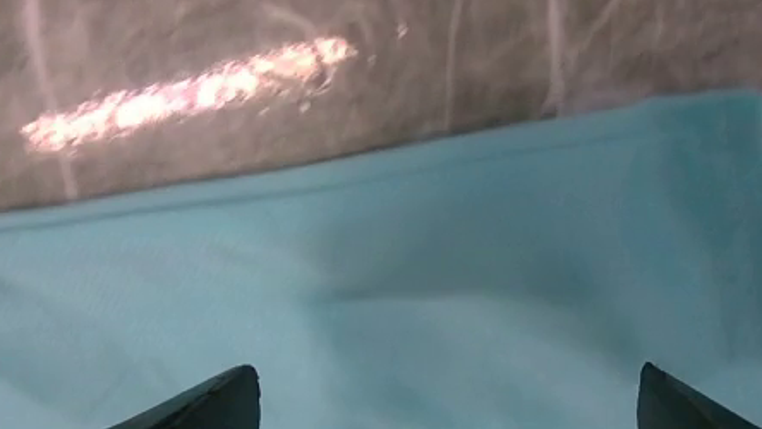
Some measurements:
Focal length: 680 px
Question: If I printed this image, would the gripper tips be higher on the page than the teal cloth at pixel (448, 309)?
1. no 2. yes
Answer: 1

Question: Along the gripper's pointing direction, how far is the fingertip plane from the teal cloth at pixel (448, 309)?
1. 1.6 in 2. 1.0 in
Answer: 2

